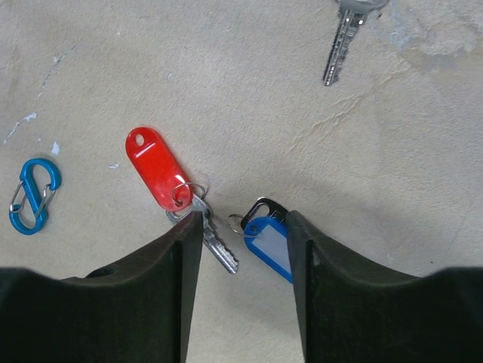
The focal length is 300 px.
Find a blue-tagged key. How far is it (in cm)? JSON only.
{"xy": [267, 243], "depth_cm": 15.6}
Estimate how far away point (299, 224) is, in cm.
12.2
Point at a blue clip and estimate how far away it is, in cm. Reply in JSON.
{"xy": [39, 202], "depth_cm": 17.5}
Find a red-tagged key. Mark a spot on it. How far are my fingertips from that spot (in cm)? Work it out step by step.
Where the fingertips would meet: pixel (244, 217), depth ≈ 15.0 cm
Red-tagged key: pixel (152, 158), depth ≈ 15.6 cm
Ahead = object depth − fingertip depth = 15.6 − 15.0 = 0.6 cm
Right of the fingertips ≈ -4.9 cm
Down from the fingertips ≈ -3.0 cm
Distance = √(ahead² + right² + down²) = √(0.6² + (-4.9)² + (-3.0)²) = 5.8 cm
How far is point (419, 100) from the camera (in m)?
0.13
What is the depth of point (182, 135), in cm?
15.3
